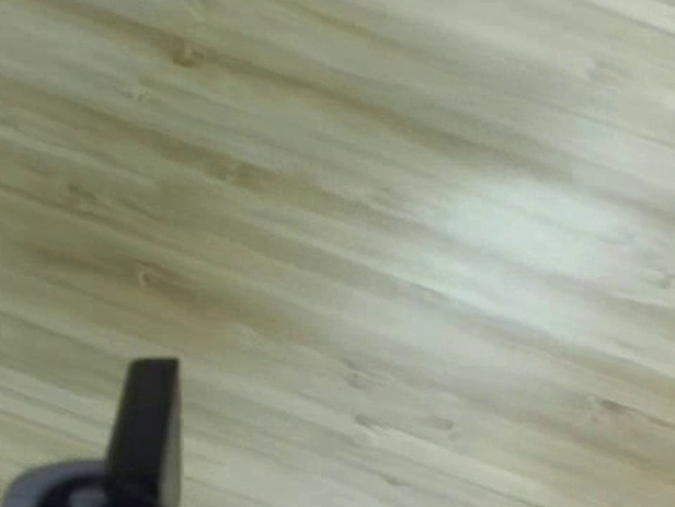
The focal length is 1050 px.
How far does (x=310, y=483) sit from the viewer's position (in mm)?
331

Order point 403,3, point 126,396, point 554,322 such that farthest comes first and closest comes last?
point 554,322 > point 403,3 > point 126,396

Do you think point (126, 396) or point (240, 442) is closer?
point (126, 396)

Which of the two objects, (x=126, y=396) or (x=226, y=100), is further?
(x=226, y=100)

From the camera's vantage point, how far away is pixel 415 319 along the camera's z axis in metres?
0.319

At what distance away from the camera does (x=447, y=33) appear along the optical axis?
30.1 cm

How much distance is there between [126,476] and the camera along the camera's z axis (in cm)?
12.2

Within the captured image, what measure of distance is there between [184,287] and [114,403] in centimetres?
4.4

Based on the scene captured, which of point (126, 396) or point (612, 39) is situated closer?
point (126, 396)

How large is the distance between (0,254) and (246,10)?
0.344 feet

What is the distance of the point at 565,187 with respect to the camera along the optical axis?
311mm

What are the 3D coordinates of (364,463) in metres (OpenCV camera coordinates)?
(0.008, 0.066, 0.330)

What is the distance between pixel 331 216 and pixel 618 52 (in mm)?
94

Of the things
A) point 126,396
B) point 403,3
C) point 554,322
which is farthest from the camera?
point 554,322

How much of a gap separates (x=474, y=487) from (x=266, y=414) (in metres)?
0.070

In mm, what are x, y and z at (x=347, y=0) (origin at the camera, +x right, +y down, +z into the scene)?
(3, -72, 299)

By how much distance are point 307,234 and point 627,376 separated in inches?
4.19

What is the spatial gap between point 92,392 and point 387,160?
117mm

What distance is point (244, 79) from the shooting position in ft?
0.996

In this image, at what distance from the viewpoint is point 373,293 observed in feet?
1.042

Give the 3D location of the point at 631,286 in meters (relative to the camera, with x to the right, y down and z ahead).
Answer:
(0.087, 0.010, 0.317)

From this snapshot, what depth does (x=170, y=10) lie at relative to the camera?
0.299 m

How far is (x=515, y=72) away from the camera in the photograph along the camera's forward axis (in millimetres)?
303
